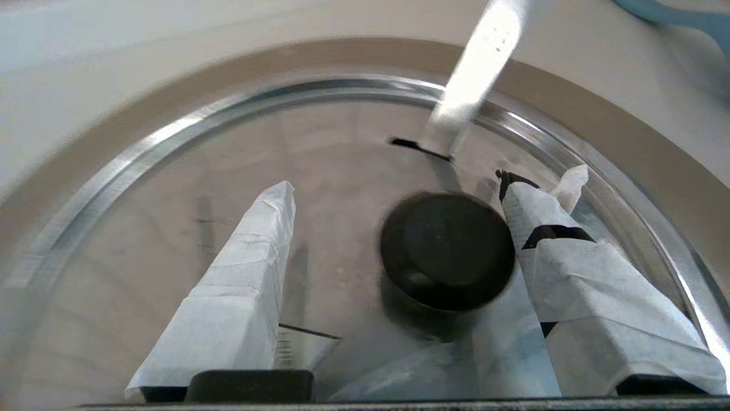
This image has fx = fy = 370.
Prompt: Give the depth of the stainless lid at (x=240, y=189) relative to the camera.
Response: The stainless lid at (x=240, y=189) sits about 158 millimeters away.

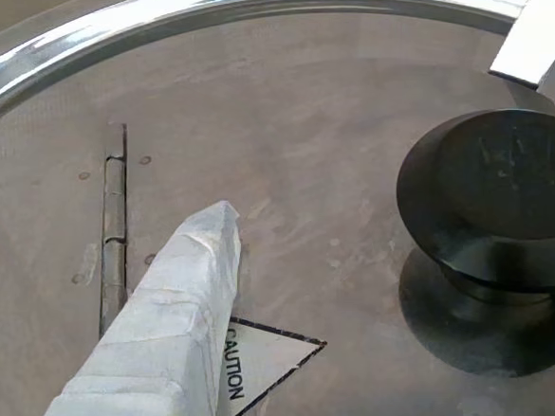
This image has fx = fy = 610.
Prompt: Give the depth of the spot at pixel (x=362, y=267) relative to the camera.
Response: The spot at pixel (x=362, y=267) sits about 115 millimeters away.

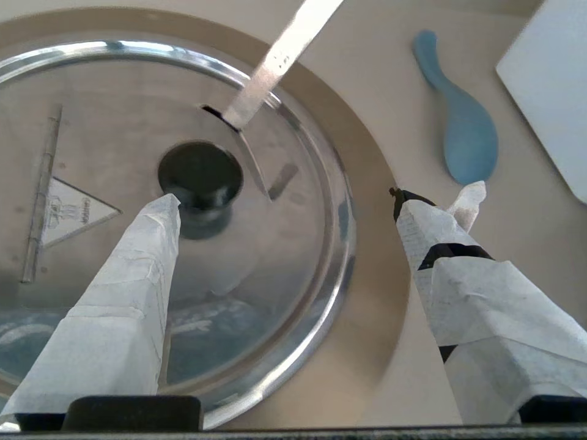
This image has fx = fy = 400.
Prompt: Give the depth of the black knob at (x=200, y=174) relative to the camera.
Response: The black knob at (x=200, y=174) sits about 195 millimeters away.

